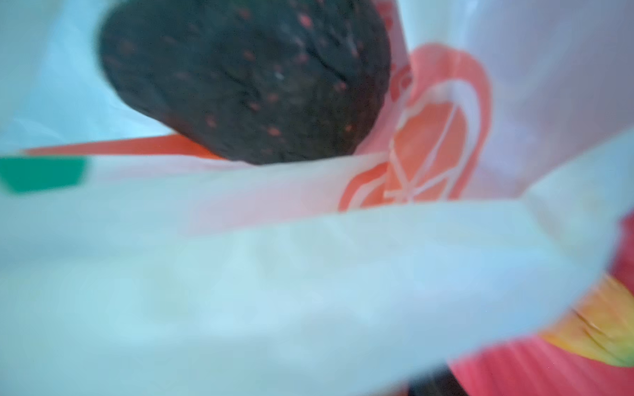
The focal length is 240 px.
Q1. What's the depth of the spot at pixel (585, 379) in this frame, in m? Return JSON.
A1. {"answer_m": 0.110}

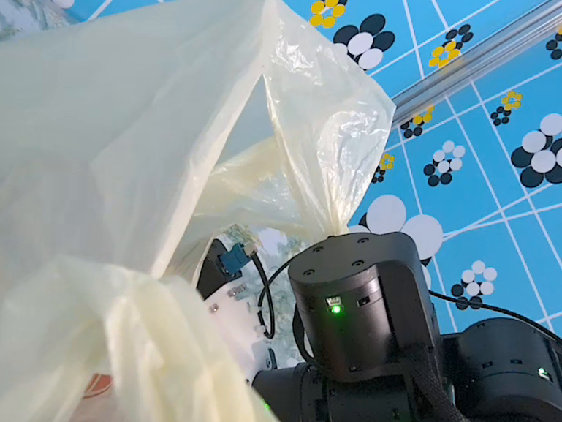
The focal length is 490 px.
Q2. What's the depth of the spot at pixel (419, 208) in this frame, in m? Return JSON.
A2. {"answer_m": 0.893}

